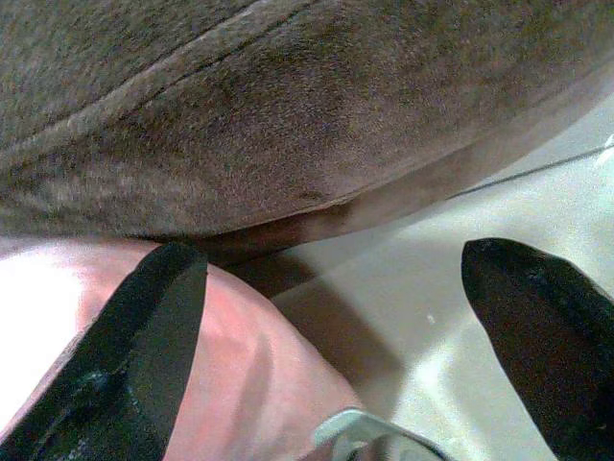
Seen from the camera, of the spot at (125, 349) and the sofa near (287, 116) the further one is the sofa near (287, 116).
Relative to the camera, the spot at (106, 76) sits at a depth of 96 millimetres.
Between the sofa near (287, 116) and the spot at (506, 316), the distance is 81 millimetres.
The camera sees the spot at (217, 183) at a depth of 144 millimetres.
